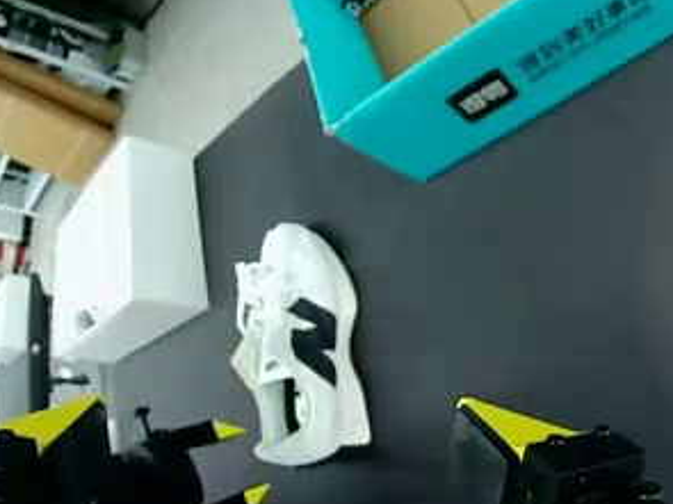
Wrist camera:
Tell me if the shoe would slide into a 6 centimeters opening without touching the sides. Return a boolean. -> false
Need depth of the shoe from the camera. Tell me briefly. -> The distance between the lens and the shoe is 53.1 centimeters.
